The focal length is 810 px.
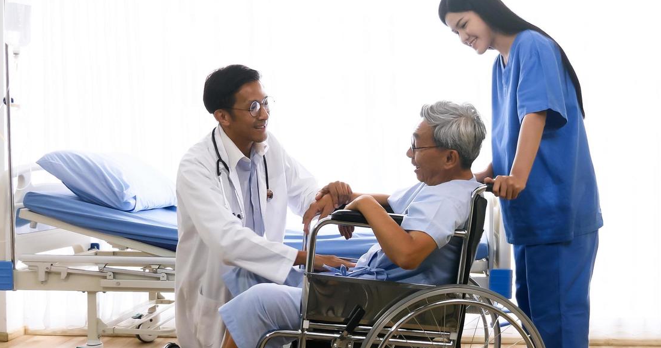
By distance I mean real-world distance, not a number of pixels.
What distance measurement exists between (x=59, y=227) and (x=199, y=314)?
0.70 m

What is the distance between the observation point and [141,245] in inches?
108

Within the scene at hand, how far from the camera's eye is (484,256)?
8.56 ft

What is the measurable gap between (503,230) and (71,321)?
6.98 ft

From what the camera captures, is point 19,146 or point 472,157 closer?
point 472,157

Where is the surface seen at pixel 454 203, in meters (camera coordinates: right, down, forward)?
(0.29, 0.07, 1.92)

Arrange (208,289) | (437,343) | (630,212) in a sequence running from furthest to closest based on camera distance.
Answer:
(630,212) → (208,289) → (437,343)

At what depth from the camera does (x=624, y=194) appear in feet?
11.3

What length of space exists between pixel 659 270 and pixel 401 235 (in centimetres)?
206

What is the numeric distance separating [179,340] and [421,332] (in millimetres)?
904

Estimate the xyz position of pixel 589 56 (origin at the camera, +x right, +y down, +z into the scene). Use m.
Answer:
(1.12, -0.51, 3.46)

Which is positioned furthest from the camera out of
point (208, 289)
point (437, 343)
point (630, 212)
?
point (630, 212)

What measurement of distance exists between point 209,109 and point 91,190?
0.64 metres

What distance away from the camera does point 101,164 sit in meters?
2.84

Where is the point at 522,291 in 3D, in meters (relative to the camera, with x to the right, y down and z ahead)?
(0.56, 0.34, 2.32)

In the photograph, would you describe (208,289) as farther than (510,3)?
No

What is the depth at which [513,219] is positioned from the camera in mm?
2211

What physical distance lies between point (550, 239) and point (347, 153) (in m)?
1.58

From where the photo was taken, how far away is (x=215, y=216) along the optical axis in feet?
7.25

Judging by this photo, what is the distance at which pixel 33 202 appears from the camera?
281 centimetres

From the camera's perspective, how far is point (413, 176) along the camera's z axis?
3627 millimetres

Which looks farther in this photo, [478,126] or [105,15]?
[105,15]

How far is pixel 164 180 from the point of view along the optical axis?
3.20 metres
